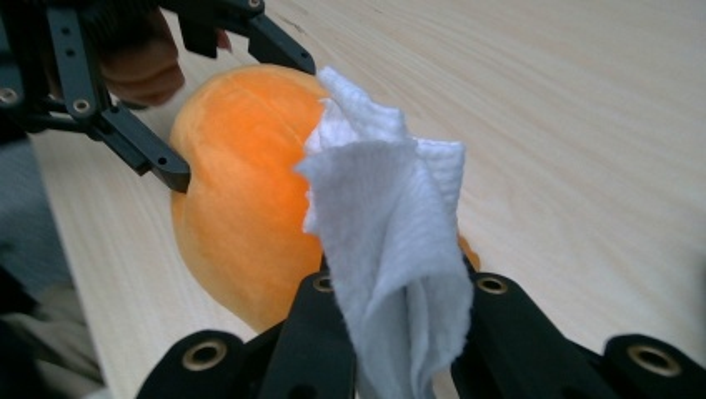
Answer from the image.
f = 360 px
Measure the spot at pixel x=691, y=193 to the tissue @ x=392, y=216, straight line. 251 mm.
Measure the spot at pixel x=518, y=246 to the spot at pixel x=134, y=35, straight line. 236 mm.
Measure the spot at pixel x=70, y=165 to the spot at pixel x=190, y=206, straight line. 223 mm.
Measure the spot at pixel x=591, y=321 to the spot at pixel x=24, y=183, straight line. 1613 mm.
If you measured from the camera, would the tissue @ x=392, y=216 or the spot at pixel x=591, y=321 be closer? The tissue @ x=392, y=216.
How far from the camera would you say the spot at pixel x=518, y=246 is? 210 mm.
